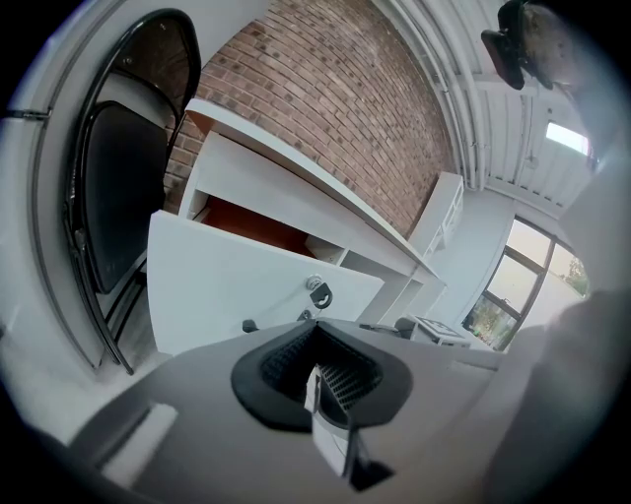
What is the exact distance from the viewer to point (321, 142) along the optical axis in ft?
2.32

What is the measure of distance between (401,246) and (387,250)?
0.06 meters

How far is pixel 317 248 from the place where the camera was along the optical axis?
397 mm

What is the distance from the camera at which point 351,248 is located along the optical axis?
1.152ft

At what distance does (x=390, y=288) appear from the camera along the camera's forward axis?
0.70 meters

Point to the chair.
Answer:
[114,207]

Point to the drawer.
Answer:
(228, 286)

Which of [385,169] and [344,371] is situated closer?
[344,371]

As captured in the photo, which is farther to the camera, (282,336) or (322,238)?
(322,238)

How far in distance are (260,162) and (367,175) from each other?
3.202ft

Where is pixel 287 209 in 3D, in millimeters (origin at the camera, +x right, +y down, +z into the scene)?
(-43, -65, 231)

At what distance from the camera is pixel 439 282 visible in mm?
1178

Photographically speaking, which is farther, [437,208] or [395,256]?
[437,208]

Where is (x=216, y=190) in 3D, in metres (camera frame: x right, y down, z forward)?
(-0.132, -0.080, 0.172)

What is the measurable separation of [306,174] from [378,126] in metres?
1.06

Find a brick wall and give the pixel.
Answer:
[324,107]

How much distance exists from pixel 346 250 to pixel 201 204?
1.062 ft

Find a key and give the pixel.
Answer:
(318, 288)

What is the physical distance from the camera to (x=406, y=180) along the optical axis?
1.18 metres

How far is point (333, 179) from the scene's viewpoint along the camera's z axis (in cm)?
17.9

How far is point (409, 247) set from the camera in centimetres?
35.6
